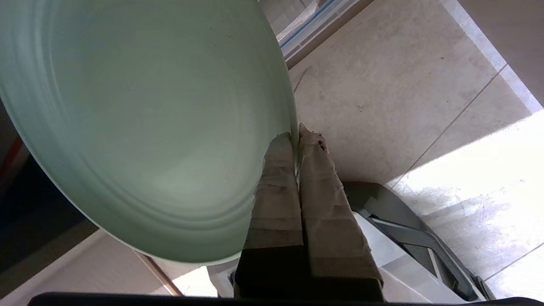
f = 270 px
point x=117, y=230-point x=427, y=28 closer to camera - Point x=117, y=230
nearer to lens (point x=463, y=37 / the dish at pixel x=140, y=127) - The dish at pixel x=140, y=127
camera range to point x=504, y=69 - 51.4 centimetres
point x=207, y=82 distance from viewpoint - 15.8 centimetres
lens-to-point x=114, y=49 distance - 16.4 centimetres
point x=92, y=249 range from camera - 102.7 centimetres
